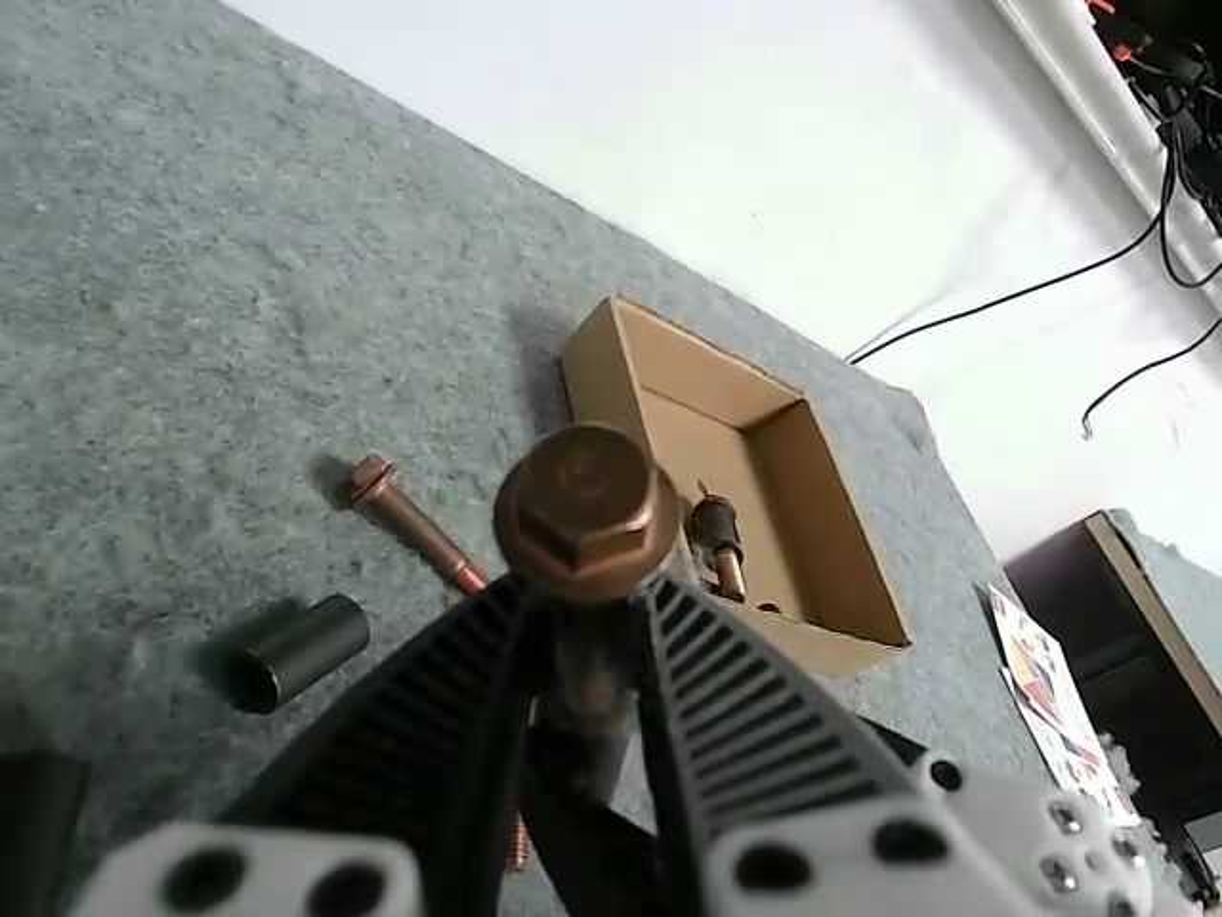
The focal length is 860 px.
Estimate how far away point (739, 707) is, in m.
0.096
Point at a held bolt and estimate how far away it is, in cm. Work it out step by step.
Location: (583, 507)
Opposite edges: (525, 578), (648, 455)
Span in pixels = sqrt((648 - 525)**2 + (578 - 455)**2) = 174 px
True span ~ 2.2 cm
Depth = focal length * true span / span in pixels = 860 * 2.2 / 174 = 10.9 cm
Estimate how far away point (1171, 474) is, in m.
1.144
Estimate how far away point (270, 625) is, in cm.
22.4
